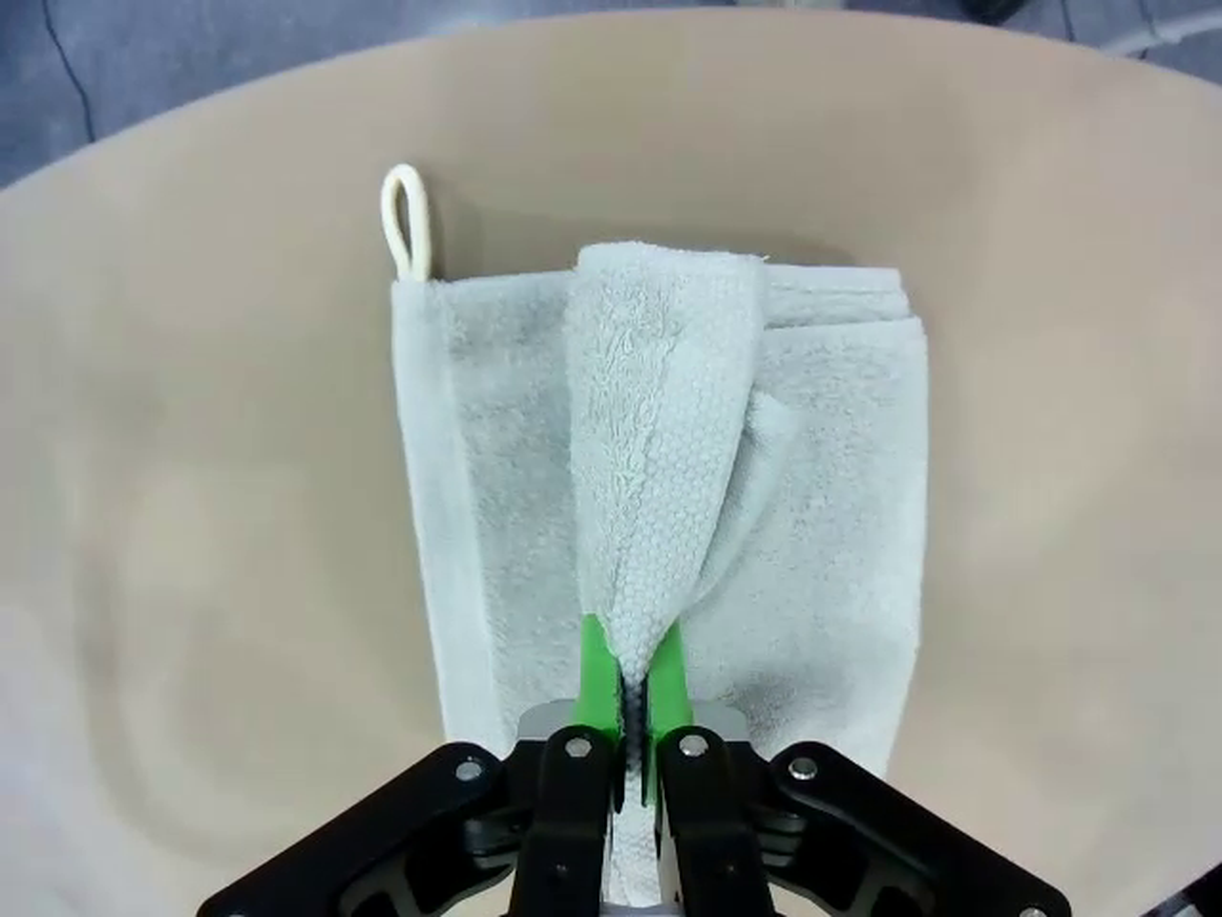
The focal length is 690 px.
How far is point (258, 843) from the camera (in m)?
0.265
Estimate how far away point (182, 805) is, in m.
0.257
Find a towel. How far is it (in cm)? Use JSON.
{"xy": [655, 434], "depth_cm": 13.7}
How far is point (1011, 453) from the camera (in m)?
0.239
